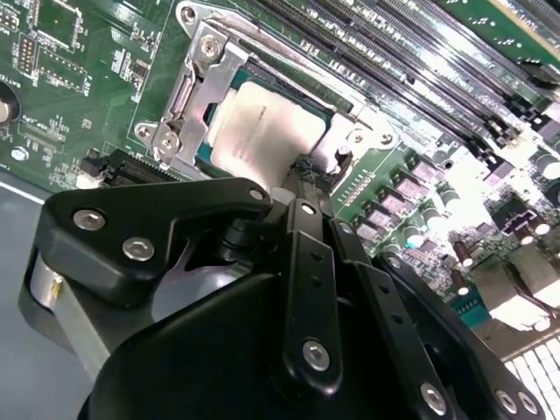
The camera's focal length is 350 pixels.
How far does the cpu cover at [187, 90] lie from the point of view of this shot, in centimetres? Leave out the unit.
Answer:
14.1
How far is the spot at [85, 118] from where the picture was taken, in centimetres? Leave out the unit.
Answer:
15.9
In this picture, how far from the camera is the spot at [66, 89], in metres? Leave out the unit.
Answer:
0.152
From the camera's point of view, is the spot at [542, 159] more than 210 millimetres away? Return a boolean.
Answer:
false
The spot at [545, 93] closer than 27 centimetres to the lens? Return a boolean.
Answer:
true
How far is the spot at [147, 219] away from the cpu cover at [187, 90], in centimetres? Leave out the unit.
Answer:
7.9
